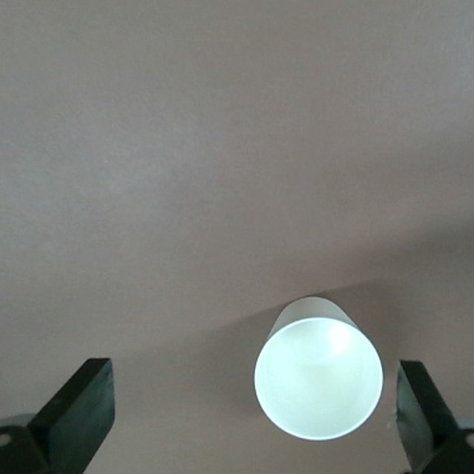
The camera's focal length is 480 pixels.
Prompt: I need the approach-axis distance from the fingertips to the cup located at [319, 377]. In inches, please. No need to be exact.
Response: Around 8in forward.

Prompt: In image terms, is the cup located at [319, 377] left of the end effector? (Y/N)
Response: N.

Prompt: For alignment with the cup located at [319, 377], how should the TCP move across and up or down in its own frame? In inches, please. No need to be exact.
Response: The gripper should go 1in right and 3in down.

